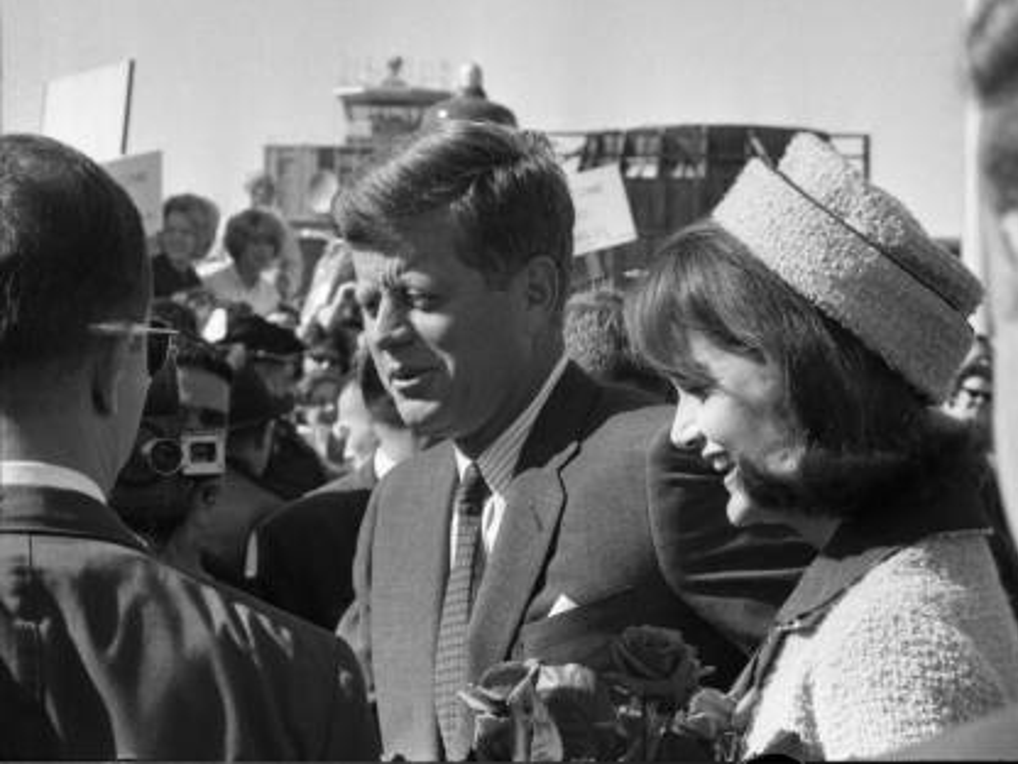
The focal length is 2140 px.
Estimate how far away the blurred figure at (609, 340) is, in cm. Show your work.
Endpoints: (603, 289), (665, 401)
Physical size: about 28.4 cm
Size in pixels = sqrt((665 - 603)^2 + (401 - 289)^2) = 128 px
Distance = focal length * physical size / size in pixels = 2140 * 28.4 / 128 = 474.8 cm
